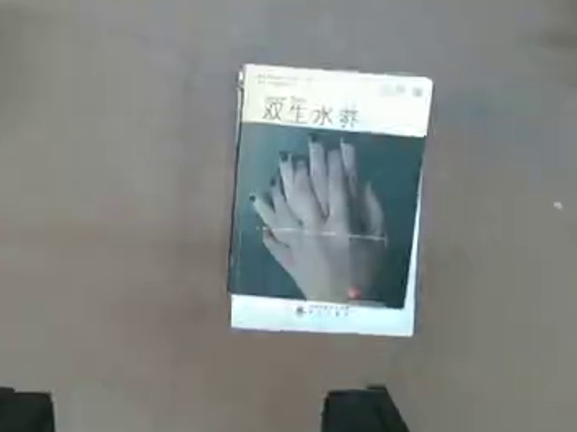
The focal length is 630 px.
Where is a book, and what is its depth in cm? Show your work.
Position in the image: (331, 141)
Endpoints: (320, 332), (336, 70)
Apparent size = sqrt((336 - 320)**2 + (332 - 70)**2) = 262 px
Actual size ~ 24.2 cm
Depth = focal length * actual size / apparent size = 630 * 24.2 / 262 = 58.2 cm
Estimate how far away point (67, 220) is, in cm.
63.6
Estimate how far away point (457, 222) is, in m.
0.623
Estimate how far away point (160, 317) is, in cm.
64.5
